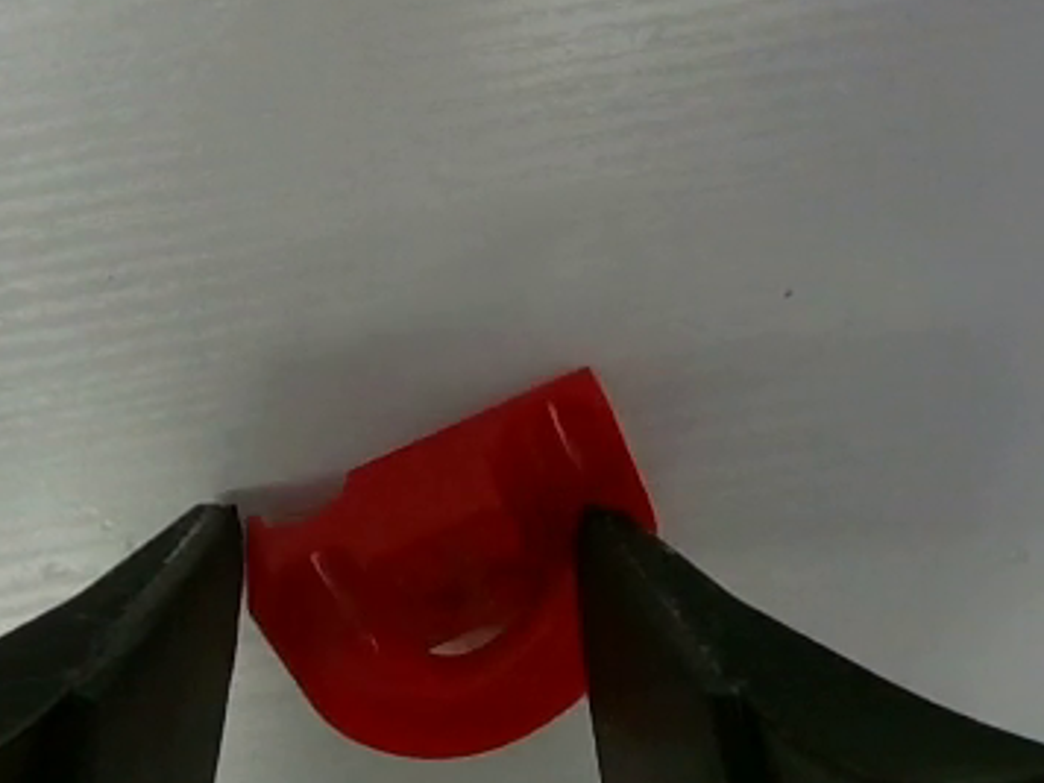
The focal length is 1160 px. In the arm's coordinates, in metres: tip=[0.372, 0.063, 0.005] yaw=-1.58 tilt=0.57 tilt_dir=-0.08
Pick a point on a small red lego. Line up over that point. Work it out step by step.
Small red lego: pixel (447, 593)
Spot straight below the gripper: (403, 532)
Error right in the picture ≈ 0.005 m
Error up in the picture ≈ -0.006 m
Picture right, in the arm's axes = (cos(yaw), sin(yaw)) = (cos(-1.58), sin(-1.58)) = (-0.009, -1.000)
Picture up, in the arm's axes = (-sin(yaw), cos(yaw)) = (1.000, -0.009)
Move = error right · picture right + error up · picture up = 0.005 · (-0.009, -1.000) + (-0.006) · (1.000, -0.009) = (-0.006, -0.005) m
Target = tip + move = (0.372, 0.063) + (-0.006, -0.005) = (0.366, 0.058) m
Length of the move = √((-0.006)² + (-0.005)²) = 0.008 m
Lined up to begin with (within 0.02 m)? 0.008 < 0.02, so yes
